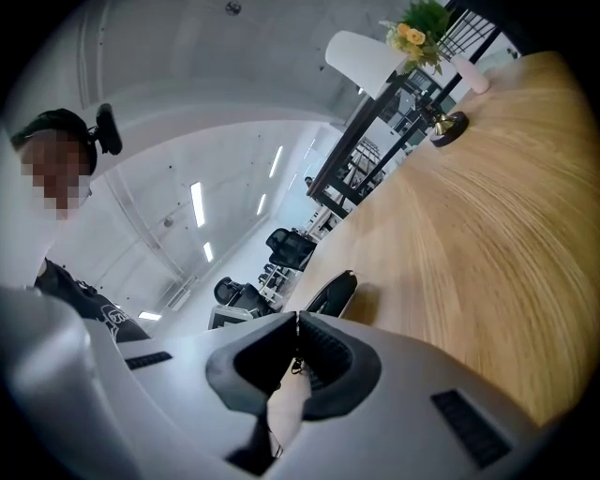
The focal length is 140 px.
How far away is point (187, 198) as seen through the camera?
106.89 inches

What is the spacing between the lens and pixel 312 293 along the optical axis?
0.45 metres

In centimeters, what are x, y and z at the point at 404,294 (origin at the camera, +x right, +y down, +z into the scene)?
(13.9, 7.2, 15.6)

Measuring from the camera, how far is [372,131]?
4439mm

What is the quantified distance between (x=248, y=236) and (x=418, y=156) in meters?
5.80

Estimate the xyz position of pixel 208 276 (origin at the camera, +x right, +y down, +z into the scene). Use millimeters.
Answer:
(-3236, 1257, 4485)

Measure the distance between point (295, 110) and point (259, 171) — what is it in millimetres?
2964

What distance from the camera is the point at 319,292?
0.799ft

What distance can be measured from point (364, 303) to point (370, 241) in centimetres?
16.8

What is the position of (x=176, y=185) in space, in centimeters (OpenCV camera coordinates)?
(-249.5, -113.6, 224.4)

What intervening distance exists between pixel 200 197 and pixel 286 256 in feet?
6.85

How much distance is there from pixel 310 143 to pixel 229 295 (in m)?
5.07

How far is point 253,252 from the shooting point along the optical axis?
5.35 m

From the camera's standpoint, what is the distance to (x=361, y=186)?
2.381 ft

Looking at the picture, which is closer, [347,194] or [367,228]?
[367,228]

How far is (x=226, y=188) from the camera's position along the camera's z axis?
370.1 centimetres

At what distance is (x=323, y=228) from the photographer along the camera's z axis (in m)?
1.48

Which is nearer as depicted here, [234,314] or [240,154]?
[234,314]

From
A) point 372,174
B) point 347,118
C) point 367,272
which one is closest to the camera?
point 367,272

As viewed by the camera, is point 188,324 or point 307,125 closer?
point 188,324

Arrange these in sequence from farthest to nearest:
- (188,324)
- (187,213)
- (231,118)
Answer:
(188,324) → (187,213) → (231,118)

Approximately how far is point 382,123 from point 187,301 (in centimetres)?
971.5

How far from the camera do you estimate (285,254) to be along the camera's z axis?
1.44 metres
